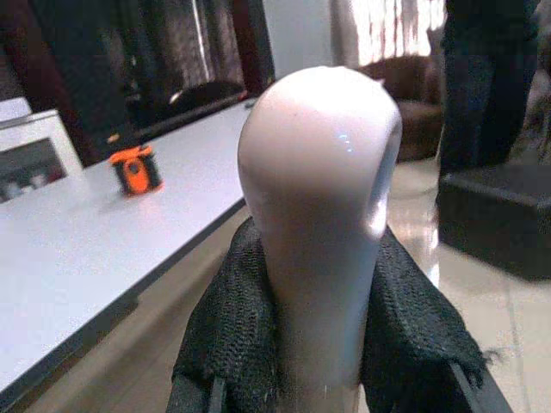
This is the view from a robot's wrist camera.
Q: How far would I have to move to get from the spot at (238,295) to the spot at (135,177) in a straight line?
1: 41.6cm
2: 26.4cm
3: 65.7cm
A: 3
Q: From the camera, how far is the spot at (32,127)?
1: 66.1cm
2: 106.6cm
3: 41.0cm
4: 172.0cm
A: 2
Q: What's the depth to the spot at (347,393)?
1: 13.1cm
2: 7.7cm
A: 2
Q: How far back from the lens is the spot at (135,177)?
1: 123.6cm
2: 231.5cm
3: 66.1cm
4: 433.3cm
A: 3
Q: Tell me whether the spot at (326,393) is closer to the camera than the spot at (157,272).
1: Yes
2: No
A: 1
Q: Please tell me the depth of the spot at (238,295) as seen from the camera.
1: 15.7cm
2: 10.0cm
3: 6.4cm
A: 3
